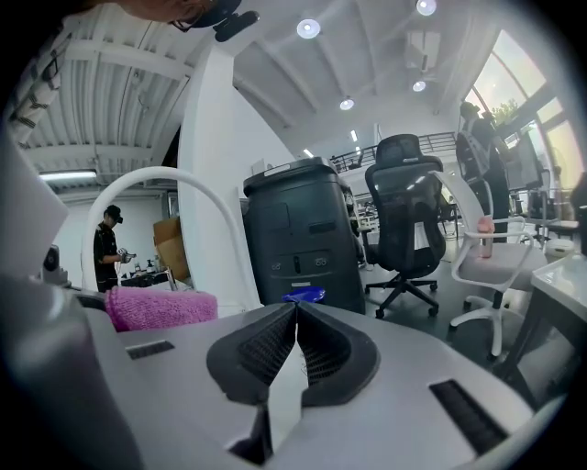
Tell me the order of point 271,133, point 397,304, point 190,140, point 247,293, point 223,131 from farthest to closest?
point 271,133, point 397,304, point 223,131, point 190,140, point 247,293

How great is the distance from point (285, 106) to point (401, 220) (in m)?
5.884

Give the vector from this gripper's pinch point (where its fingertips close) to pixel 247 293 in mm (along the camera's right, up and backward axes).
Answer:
(-70, -43, -105)

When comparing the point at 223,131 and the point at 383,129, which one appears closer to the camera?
the point at 223,131

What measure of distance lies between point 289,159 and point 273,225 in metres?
2.895

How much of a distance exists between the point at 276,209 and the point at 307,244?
0.750ft

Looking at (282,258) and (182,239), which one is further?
(182,239)

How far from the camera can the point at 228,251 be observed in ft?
1.977

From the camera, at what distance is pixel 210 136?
1.788ft

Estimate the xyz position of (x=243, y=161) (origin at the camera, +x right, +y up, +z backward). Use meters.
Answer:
(-0.757, 1.098, -1.861)

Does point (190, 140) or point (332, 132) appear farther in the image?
point (332, 132)

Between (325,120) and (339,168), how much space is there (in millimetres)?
2061

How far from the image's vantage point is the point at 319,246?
0.629 m

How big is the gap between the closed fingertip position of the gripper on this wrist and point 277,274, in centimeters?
61.7

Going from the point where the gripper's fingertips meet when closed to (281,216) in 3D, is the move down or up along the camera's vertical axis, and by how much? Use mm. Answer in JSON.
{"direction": "up", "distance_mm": 143}

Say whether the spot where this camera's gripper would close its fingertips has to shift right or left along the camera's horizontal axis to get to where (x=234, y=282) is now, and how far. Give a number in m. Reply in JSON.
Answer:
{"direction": "left", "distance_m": 0.274}

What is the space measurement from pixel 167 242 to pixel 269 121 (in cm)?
553.9

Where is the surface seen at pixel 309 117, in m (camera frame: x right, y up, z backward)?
(0.612, 4.680, -4.579)

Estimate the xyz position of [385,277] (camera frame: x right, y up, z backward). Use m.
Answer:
(0.903, -0.426, -1.195)

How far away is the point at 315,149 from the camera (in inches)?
218.11

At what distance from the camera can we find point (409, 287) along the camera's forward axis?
829 millimetres

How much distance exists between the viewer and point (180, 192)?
0.562 m

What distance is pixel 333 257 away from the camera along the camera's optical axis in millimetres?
622

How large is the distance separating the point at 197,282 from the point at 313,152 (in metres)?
6.587

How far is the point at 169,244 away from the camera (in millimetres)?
1188

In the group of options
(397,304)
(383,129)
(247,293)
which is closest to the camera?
(247,293)

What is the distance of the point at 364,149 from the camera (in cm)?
461.8
